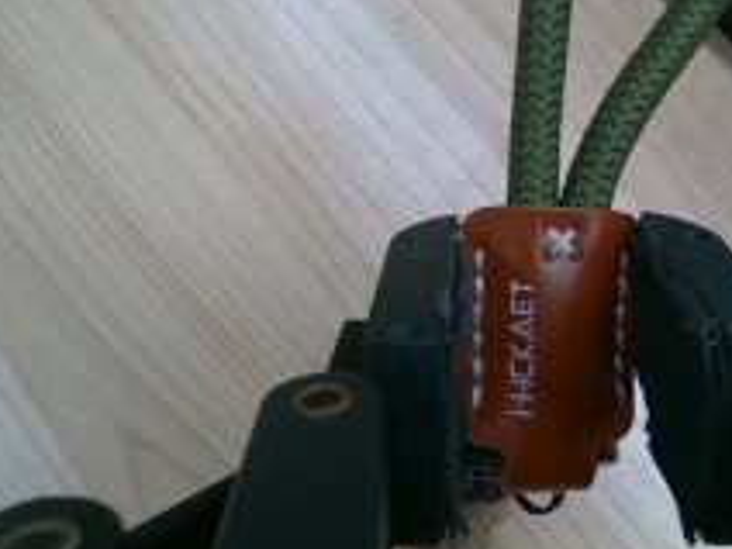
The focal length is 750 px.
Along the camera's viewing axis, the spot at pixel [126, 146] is 19.5cm out.
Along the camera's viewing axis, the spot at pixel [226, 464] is 18.3cm out.
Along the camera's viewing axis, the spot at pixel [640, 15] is 19.4cm out.
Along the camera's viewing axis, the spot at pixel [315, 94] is 19.4cm out.
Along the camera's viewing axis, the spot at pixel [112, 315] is 18.9cm out.
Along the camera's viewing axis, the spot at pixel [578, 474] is 8.6cm out.
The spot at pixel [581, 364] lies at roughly 8.8cm from the camera.
